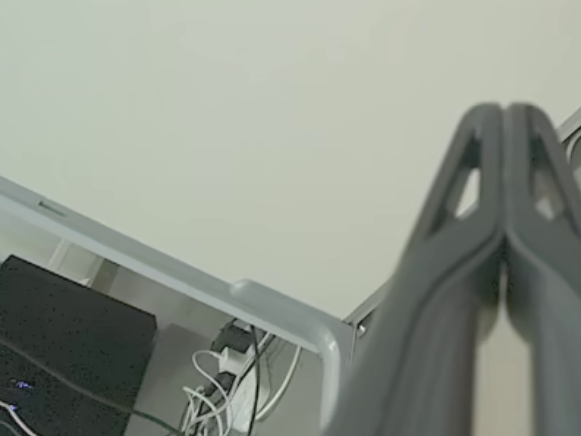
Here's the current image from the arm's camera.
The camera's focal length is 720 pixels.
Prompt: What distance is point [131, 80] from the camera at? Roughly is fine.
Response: 0.86 metres

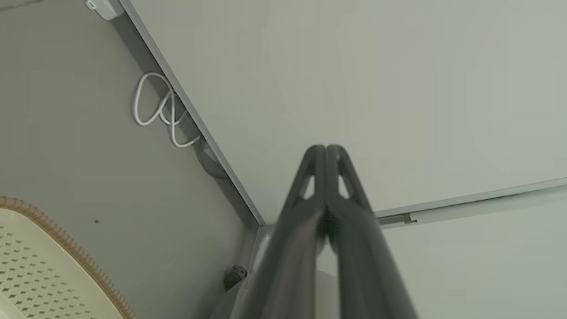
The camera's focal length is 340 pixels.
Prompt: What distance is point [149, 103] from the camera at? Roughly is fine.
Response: 0.79 metres

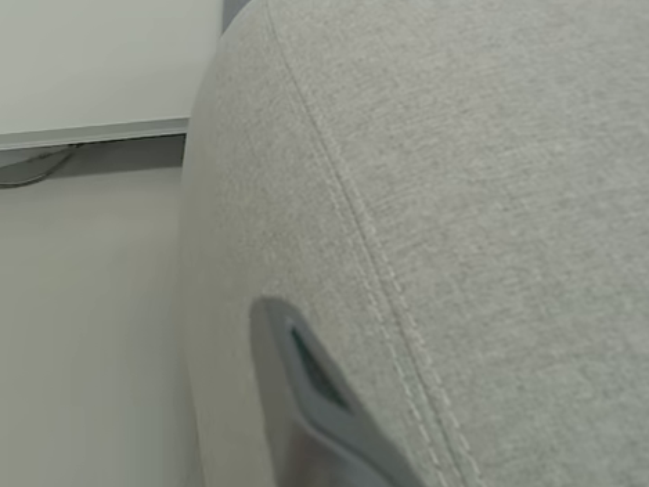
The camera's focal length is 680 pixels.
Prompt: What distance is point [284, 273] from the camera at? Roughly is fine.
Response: 0.26 metres

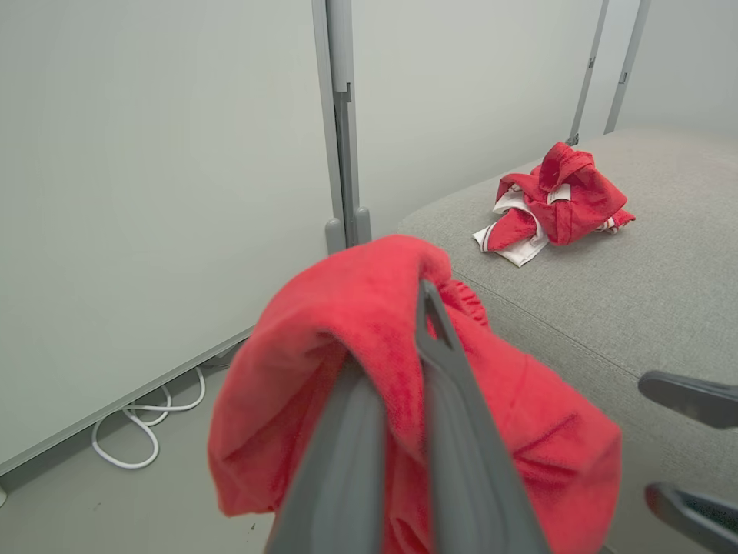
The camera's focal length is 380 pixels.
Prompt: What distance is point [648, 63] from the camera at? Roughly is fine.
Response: 1.06 metres

